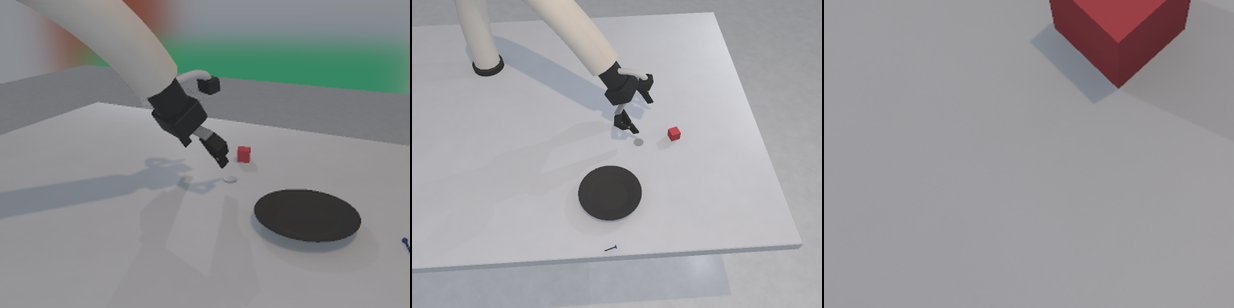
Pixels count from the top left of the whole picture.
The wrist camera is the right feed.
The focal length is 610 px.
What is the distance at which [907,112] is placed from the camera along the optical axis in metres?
0.159

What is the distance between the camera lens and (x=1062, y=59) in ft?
0.516

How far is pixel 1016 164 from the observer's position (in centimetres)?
15.0

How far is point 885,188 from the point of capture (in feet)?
0.503

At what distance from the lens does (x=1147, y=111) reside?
150 mm

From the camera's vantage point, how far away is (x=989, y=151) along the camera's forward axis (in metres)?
0.152

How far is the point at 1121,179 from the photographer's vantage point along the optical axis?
145mm

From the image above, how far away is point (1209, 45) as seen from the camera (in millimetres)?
153

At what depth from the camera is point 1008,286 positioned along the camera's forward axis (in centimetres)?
14.1
